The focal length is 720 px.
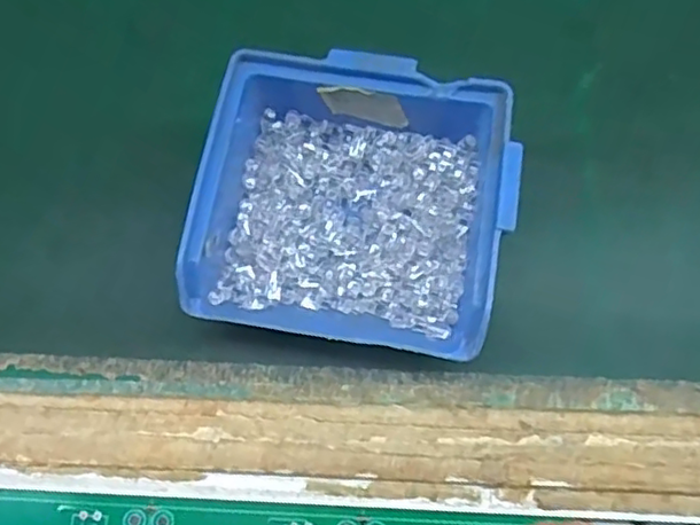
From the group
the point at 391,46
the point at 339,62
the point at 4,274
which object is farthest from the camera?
the point at 391,46

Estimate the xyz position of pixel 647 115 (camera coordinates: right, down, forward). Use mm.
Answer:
(122, -60, 294)

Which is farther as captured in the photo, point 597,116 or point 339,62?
point 597,116

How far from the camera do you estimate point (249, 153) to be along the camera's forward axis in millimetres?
274

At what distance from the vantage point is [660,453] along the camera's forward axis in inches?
9.90

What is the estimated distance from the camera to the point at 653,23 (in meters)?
0.300

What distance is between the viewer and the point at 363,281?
0.861ft

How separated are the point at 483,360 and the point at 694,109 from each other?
5.37 inches

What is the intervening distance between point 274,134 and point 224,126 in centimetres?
3.2

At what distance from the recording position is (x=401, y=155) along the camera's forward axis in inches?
10.84

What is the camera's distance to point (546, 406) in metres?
0.256

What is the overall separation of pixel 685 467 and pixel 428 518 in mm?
91

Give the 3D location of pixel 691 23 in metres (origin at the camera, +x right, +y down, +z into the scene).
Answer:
(0.141, -0.099, 0.297)

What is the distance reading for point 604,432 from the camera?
254 millimetres

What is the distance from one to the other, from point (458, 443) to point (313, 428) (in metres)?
0.052

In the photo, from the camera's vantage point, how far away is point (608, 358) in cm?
26.2

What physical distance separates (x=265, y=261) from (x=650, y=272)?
0.478ft

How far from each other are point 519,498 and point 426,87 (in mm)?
148

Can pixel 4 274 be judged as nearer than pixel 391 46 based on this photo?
Yes

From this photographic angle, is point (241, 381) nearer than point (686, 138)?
Yes

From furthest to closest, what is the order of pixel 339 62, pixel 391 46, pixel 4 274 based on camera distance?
pixel 391 46 > pixel 4 274 > pixel 339 62

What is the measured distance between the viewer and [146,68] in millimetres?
316

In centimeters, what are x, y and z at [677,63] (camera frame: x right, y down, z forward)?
(13.5, -8.2, 29.6)
